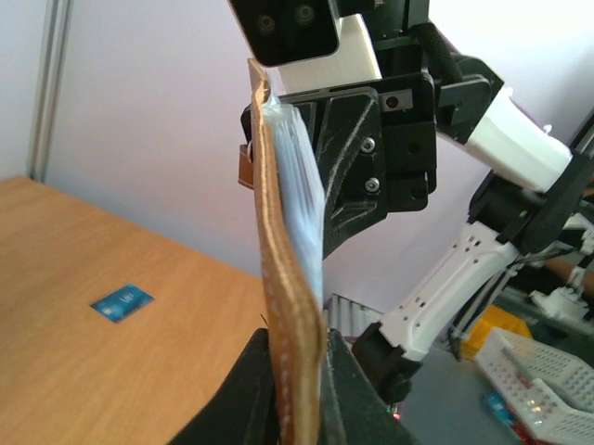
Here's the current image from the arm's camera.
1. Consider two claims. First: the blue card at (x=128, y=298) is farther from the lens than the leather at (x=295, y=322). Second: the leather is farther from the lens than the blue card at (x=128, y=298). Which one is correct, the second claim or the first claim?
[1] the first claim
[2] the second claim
1
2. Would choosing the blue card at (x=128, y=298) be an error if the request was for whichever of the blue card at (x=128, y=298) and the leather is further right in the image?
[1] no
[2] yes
2
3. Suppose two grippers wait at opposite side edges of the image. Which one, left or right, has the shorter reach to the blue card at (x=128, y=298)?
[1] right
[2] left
2
